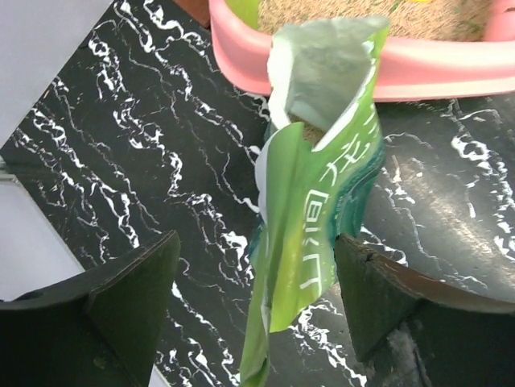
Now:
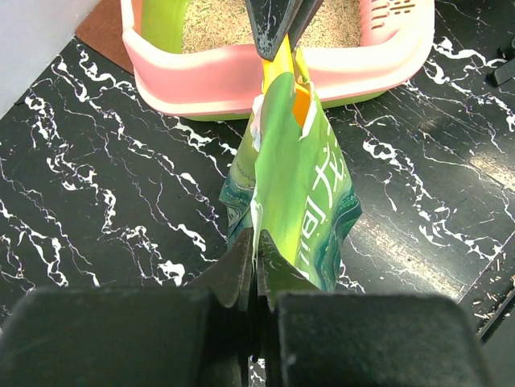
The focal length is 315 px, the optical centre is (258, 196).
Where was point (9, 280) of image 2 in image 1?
[85, 226]
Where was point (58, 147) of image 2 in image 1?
[124, 101]
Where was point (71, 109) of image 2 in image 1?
[136, 59]
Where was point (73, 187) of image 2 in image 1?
[140, 145]
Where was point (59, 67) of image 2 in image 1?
[123, 7]
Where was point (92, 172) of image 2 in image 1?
[158, 132]
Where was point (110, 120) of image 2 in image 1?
[177, 77]
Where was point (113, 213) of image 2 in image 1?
[180, 177]
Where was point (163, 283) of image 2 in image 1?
[226, 251]
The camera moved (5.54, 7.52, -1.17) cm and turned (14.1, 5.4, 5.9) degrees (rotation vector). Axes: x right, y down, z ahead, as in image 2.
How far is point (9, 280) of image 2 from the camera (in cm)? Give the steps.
Same point in image 1: (85, 226)
Lens distortion: small
Without the rotation = (85, 226) rotated by (-14.1, -5.4, -5.9) degrees = (40, 334)
Disparity in y = 334 − 280 = 54 px
Pixels from centre = 334 − 196 = 138 px
Depth = (focal length × move down − pixels from centre × move ahead) ÷ disparity = (315 × 7.52 − 138 × (-1.17)) ÷ 54 = (2368.8 − (-161.46)) ÷ 54 = 2530.26 ÷ 54 = 46.9 cm
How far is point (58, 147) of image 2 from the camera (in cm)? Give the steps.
Same point in image 1: (124, 101)
Lens distortion: small
Without the rotation = (124, 101) rotated by (-14.1, -5.4, -5.9) degrees = (88, 194)
Disparity in y = 194 − 147 = 47 px
Pixels from centre = 194 − 196 = -2 px
Depth = (focal length × move down − pixels from centre × move ahead) ÷ disparity = (315 × 7.52 − (-2) × (-1.17)) ÷ 47 = (2368.8 − 2.34) ÷ 47 = 2366.46 ÷ 47 = 50.4 cm
